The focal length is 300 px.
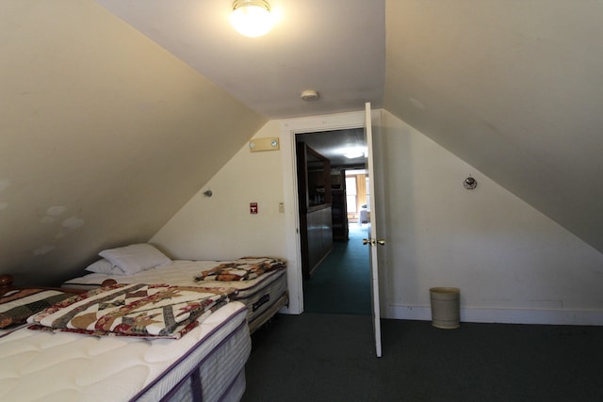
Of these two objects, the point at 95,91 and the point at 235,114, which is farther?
the point at 235,114

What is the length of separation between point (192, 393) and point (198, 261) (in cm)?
233

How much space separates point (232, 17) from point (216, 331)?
1.48 m

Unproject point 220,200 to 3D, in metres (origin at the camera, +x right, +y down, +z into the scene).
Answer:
(-0.92, -0.01, 3.46)

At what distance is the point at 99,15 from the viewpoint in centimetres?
134

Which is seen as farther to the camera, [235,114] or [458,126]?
[235,114]

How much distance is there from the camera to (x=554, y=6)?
0.89 metres

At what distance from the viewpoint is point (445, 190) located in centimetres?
291

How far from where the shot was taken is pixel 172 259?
3.64 metres

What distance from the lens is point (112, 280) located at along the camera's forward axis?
2582 millimetres

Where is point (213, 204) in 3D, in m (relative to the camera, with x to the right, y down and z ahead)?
(-1.02, 0.04, 3.48)

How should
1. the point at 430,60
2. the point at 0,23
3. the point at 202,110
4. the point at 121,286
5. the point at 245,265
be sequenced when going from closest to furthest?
the point at 0,23 < the point at 430,60 < the point at 121,286 < the point at 202,110 < the point at 245,265

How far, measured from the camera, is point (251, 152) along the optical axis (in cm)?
336

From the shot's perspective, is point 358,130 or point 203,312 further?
point 358,130

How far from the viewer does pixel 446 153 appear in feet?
9.46

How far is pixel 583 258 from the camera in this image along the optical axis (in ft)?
8.73

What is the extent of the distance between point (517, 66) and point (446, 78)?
1.66 ft

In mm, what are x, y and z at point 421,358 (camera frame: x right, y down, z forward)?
(919, 1204, 2312)

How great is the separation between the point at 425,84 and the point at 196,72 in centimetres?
150

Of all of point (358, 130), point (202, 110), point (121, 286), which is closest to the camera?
point (121, 286)

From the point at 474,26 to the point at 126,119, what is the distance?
1.95m

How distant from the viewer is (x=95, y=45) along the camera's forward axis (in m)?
1.44

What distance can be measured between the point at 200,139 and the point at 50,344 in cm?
181
